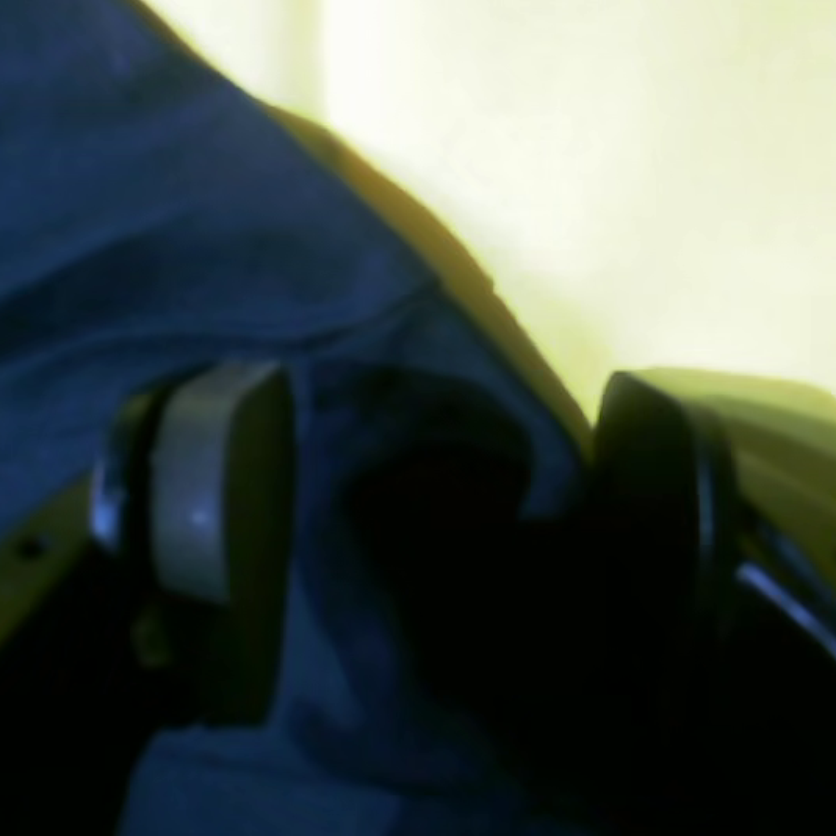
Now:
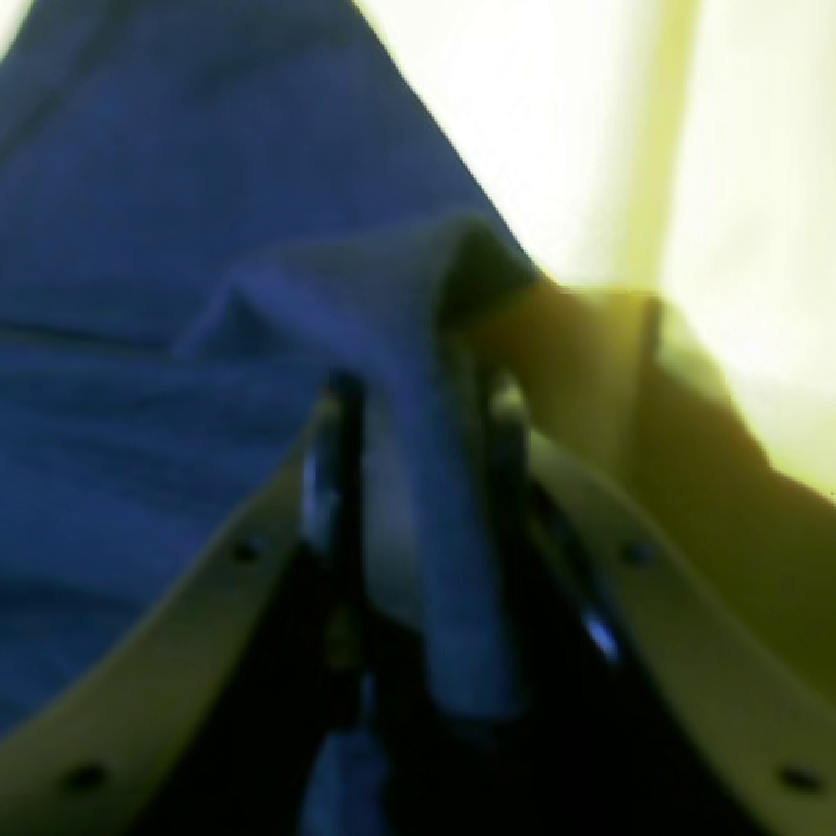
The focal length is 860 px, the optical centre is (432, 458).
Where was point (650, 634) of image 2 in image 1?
on the gripper
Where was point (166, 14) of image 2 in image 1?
out of view
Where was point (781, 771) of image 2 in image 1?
on the gripper
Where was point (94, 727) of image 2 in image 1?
on the gripper
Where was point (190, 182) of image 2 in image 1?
out of view
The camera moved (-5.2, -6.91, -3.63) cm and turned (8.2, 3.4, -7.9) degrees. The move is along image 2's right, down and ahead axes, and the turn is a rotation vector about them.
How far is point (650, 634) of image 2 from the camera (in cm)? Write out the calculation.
In image 1: it moves with the camera, so can't triangulate
Depth by eye ≈ 7.1 cm
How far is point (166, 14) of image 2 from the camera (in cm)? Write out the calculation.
In image 1: out of view, so can't triangulate
Depth by eye ≈ 17.5 cm
